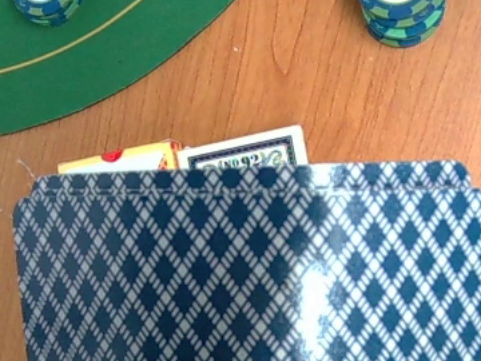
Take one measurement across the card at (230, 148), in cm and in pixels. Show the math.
Actual size ≈ 6.3 cm
Edge pixels: (180, 151), (305, 145)
Size in the image = √((305 − 180)² + (151 − 145)²) = 125 px
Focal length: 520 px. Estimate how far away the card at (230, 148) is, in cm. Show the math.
Depth = focal length × actual size ÷ size in the image = 520 × 6.3 ÷ 125 = 26.2 cm
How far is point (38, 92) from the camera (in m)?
0.30
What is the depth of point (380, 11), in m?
0.25
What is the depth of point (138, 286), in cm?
6.2
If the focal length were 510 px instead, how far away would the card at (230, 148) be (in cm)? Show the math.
Depth = focal length × actual size ÷ size in the image = 510 × 6.3 ÷ 125 = 25.7 cm
